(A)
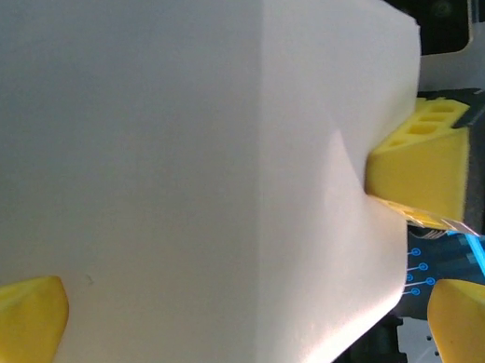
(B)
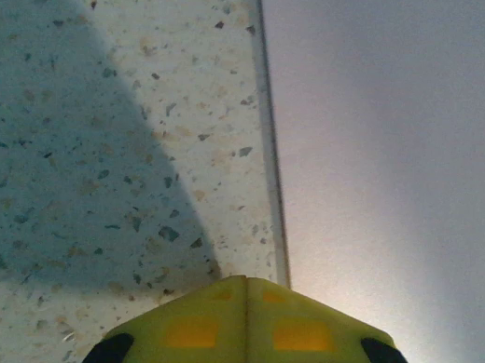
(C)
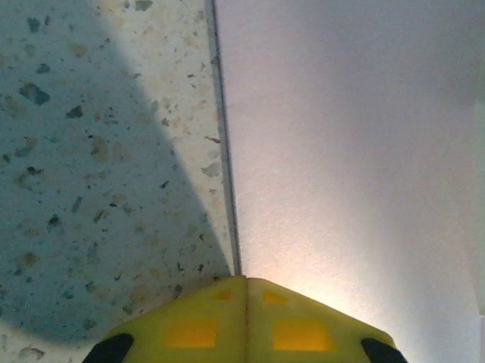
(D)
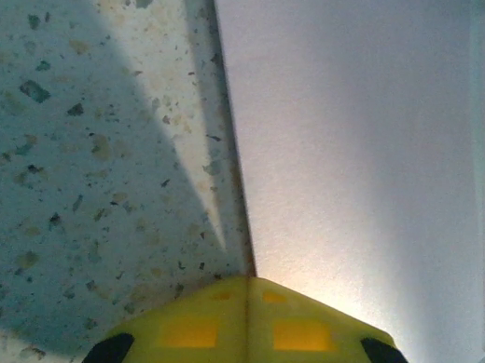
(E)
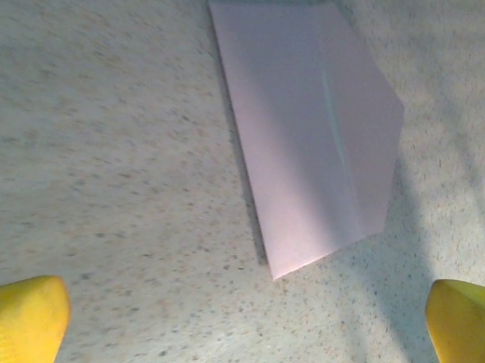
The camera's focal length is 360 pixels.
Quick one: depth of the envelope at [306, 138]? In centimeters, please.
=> About 31.4 cm.
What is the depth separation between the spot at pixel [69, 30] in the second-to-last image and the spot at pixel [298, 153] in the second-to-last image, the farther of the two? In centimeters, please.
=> 3.0 cm, approximately.
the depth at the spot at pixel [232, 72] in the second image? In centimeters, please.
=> That's 9.1 cm.
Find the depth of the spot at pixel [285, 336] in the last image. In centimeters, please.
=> Roughly 29.4 cm from the viewpoint.
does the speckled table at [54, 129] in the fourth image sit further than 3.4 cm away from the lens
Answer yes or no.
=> Yes.
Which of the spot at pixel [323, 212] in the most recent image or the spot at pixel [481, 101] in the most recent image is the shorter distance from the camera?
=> Closer: the spot at pixel [323, 212] in the most recent image
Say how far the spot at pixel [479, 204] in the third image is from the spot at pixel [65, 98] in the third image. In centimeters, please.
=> Roughly 14.6 cm.
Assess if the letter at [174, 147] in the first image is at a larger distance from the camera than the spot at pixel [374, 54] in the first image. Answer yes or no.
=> No.
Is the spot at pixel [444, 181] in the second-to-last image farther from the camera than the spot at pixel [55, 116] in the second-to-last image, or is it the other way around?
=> It would be the spot at pixel [444, 181] in the second-to-last image.
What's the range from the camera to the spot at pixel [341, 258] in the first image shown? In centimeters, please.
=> About 12.6 cm.
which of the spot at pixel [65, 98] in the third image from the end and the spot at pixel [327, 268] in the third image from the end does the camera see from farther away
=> The spot at pixel [327, 268] in the third image from the end is deeper.
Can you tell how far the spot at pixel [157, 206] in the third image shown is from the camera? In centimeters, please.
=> Around 8.2 cm.
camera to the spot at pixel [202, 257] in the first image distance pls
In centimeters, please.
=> Roughly 9.7 cm from the viewpoint.
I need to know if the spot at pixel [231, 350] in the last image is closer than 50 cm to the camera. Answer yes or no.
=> Yes.
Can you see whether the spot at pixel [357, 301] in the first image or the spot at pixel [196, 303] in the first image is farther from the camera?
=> The spot at pixel [357, 301] in the first image, by depth.
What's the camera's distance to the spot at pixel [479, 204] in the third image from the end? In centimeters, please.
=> 13.9 cm or so.
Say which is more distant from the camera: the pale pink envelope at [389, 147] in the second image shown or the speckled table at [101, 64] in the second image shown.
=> The pale pink envelope sits farther back.
